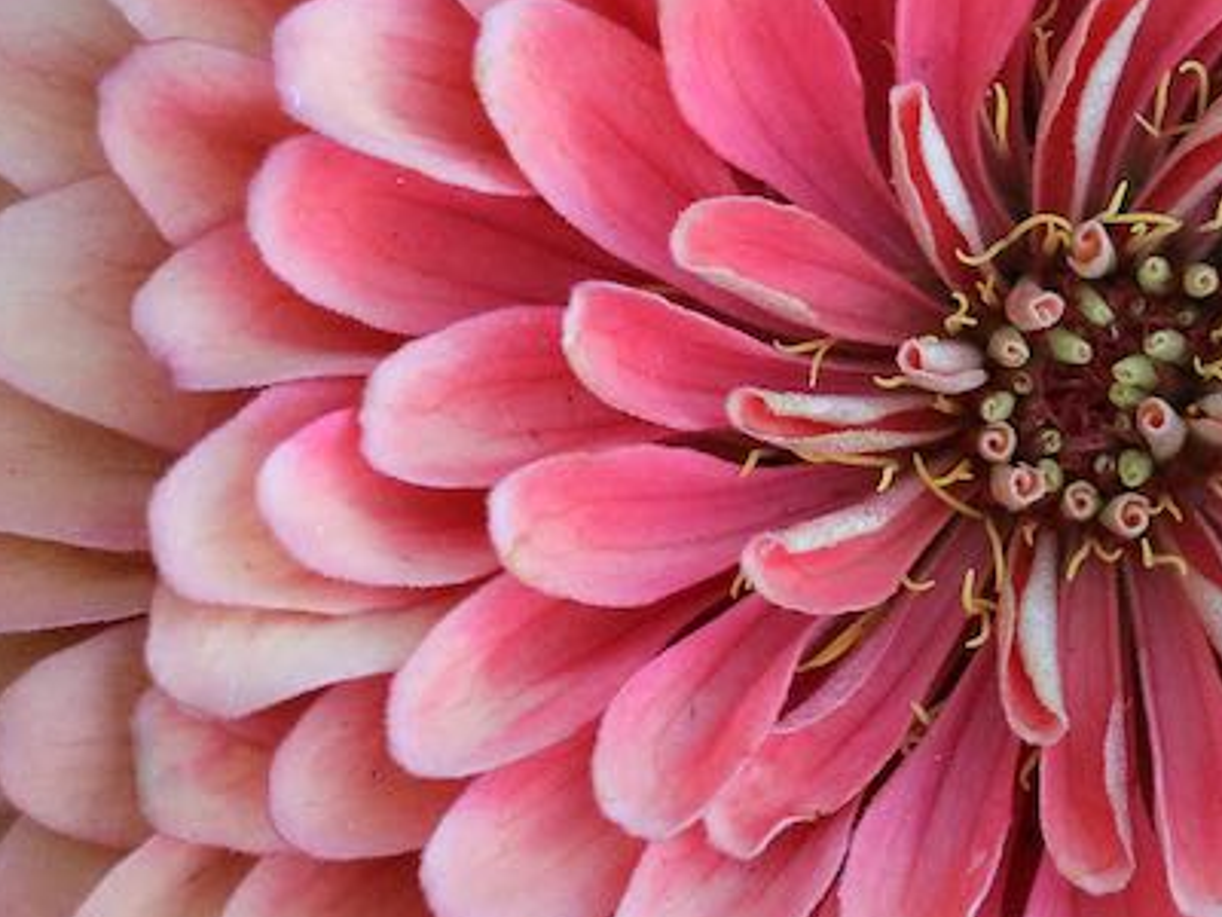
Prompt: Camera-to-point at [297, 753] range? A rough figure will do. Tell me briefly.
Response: Approximately 0.19 m.

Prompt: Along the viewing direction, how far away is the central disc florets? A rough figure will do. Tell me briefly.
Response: Roughly 0.22 m from the viewpoint.

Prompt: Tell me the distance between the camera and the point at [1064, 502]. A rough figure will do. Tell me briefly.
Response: Estimated at 0.22 m.

